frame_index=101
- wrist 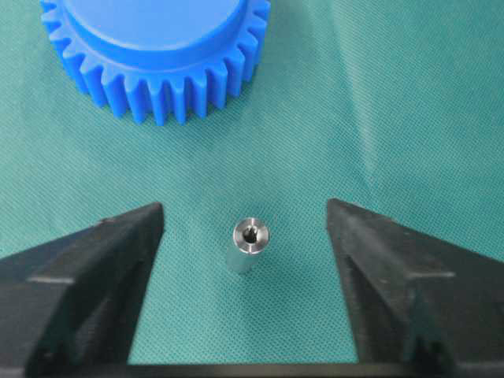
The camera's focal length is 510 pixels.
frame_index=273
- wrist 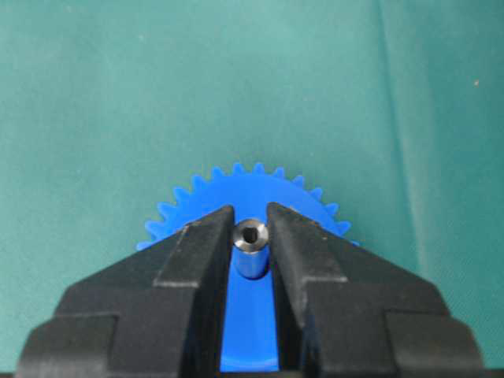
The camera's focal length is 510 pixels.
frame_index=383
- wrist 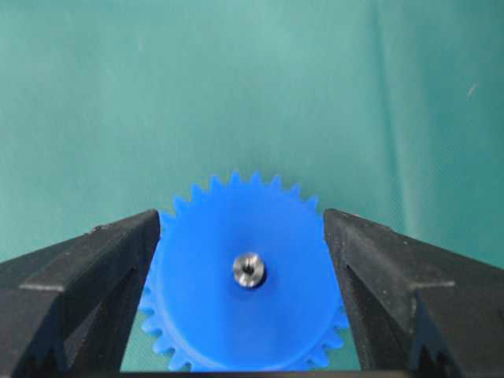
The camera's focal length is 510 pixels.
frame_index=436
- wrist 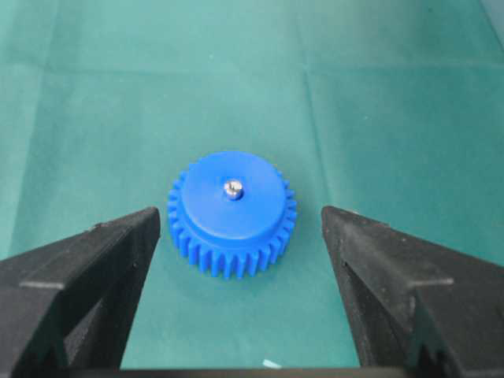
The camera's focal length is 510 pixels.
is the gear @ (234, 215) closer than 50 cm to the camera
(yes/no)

yes

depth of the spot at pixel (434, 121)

46.0 cm

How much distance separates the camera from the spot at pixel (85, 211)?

37.9 cm

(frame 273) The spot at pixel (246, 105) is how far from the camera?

24.5 cm

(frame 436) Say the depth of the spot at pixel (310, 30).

50.8 cm

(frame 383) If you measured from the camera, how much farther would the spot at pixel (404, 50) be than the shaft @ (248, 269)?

7.1 cm

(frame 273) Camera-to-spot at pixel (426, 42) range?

26.3 cm

